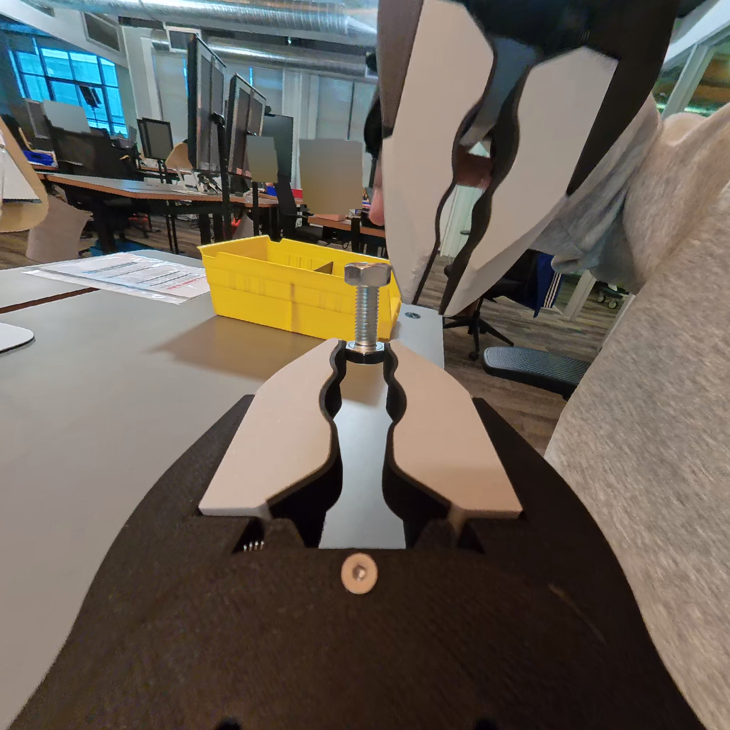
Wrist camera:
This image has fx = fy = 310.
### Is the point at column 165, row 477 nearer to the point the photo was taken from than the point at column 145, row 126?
Yes.

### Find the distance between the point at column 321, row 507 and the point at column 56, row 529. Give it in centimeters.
22.2

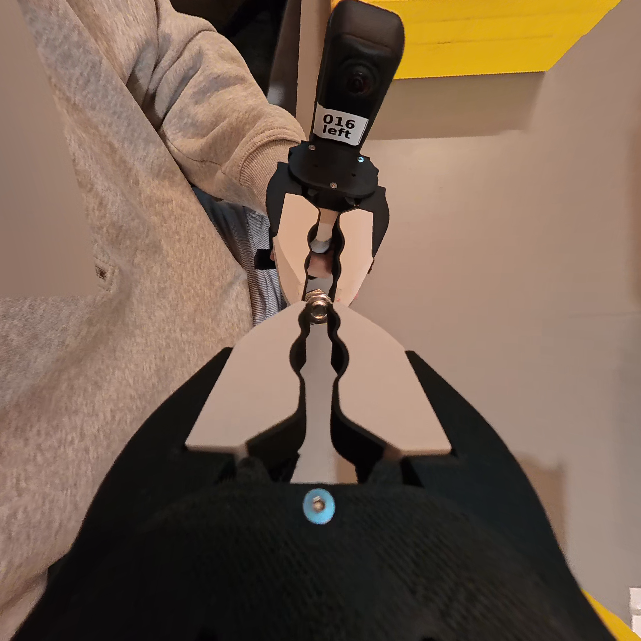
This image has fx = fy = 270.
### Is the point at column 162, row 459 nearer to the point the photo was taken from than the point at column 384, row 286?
Yes.

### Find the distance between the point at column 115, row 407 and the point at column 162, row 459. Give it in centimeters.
22.5

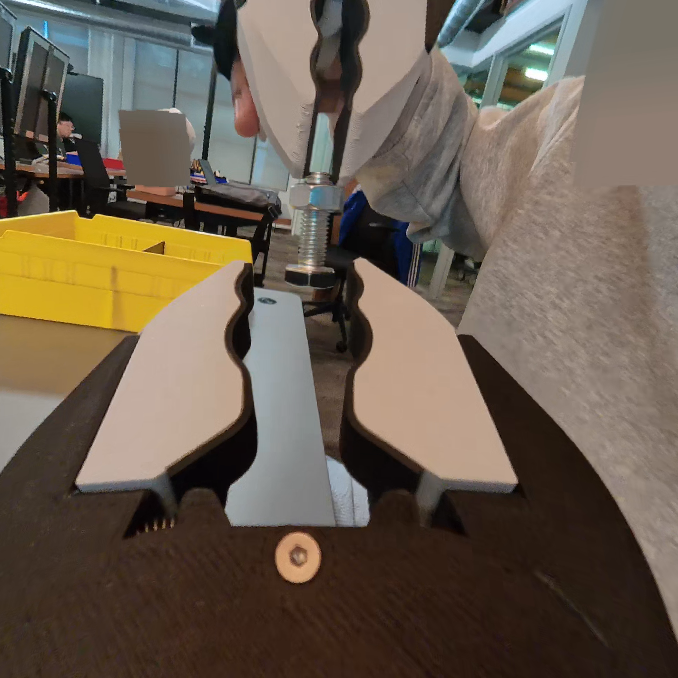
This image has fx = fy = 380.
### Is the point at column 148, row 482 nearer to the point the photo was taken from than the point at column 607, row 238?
Yes.

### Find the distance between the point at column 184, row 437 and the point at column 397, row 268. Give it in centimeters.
248.2

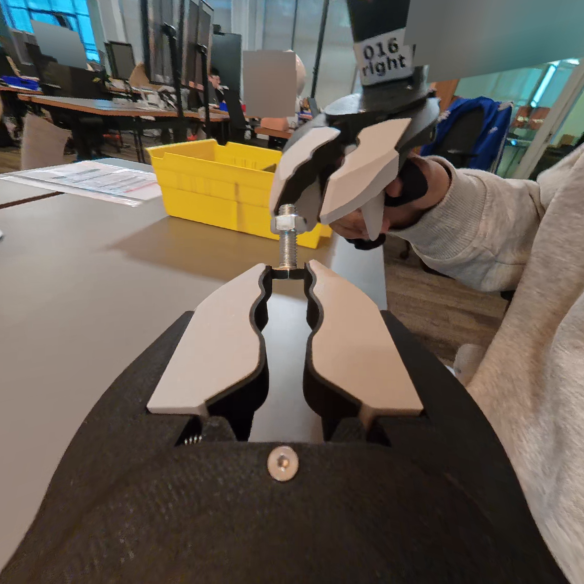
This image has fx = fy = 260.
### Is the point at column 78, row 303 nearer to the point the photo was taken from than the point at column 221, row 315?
No.

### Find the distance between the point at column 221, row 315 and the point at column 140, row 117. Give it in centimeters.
281.9

